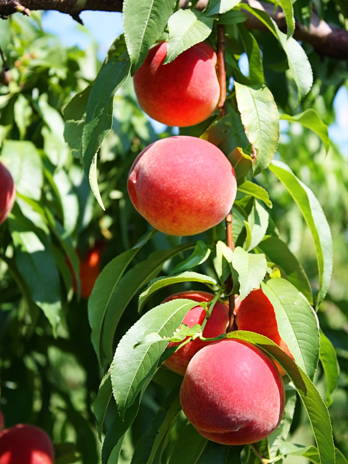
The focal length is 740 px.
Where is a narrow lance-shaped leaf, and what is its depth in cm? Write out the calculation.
Position in the image: (102, 109)
Edges: (99, 204), (119, 37)
Span in the image = √((119 − 99)² + (204 − 37)²) = 168 px
Physical span ≈ 11.2 cm
Distance from the camera = focal length × physical span / span in the image = 740 × 11.2 / 168 = 49.3 cm
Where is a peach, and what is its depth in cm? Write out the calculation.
Position in the image: (182, 185)
Edges: (128, 177), (235, 193)
Span in the image = √((235 − 128)² + (193 − 177)²) = 108 px
Physical span ≈ 7.1 cm
Distance from the camera = focal length × physical span / span in the image = 740 × 7.1 / 108 = 48.6 cm
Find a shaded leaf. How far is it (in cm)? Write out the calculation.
Position in the image: (312, 223)
Edges: (279, 161), (326, 292)
Span in the image = √((326 − 279)² + (292 − 161)²) = 139 px
Physical span ≈ 10.4 cm
Distance from the camera = focal length × physical span / span in the image = 740 × 10.4 / 139 = 55.4 cm
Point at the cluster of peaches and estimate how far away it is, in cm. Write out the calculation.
Position in the image: (189, 209)
Edges: (164, 42), (242, 443)
Span in the image = √((242 − 164)² + (443 − 42)²) = 409 px
Physical span ≈ 26.6 cm
Distance from the camera = focal length × physical span / span in the image = 740 × 26.6 / 409 = 48.1 cm
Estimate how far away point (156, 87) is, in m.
0.506
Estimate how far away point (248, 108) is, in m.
0.520
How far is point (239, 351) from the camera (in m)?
0.465
